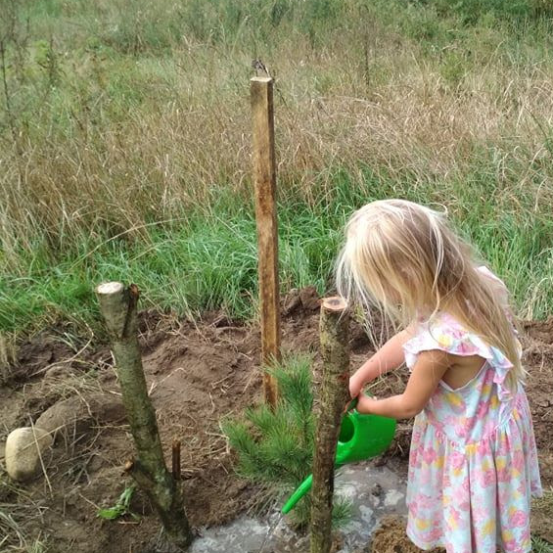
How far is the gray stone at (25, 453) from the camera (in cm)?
242.6
